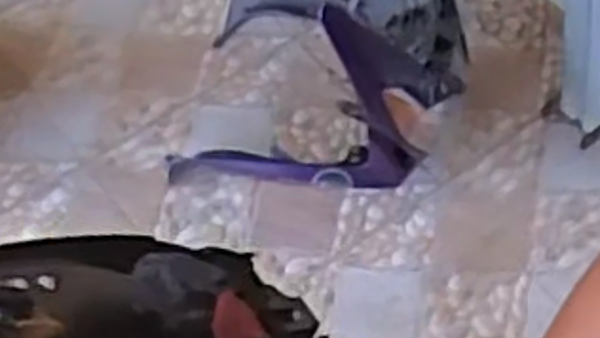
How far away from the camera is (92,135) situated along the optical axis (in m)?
1.844

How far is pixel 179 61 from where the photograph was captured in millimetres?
1931

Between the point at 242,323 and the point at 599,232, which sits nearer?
the point at 242,323

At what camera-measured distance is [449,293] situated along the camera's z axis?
1570 mm

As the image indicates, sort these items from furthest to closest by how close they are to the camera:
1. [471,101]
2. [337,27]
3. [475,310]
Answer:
[471,101]
[475,310]
[337,27]

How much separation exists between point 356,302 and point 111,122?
1.775 feet

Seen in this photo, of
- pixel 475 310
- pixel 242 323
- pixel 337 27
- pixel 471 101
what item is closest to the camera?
pixel 242 323

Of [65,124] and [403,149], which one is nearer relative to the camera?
[403,149]

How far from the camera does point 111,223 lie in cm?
174.2

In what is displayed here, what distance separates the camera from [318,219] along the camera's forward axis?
1.690m

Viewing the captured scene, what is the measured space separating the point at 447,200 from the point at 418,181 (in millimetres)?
52

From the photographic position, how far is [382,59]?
1.452m

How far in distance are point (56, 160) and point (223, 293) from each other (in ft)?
3.855

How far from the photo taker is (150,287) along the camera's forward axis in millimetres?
715

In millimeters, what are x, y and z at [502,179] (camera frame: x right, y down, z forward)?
(305, 17, 1685)

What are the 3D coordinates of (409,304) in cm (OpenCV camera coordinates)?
(15.1, 18.8, 156.4)

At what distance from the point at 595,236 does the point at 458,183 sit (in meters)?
0.228

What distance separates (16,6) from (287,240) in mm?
732

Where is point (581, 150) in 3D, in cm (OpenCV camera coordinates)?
(42.5, -2.6, 166.8)

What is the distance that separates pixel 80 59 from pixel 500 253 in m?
0.801

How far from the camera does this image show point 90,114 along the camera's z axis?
1.875 meters

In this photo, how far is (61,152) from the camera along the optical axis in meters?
1.838

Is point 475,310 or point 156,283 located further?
point 475,310
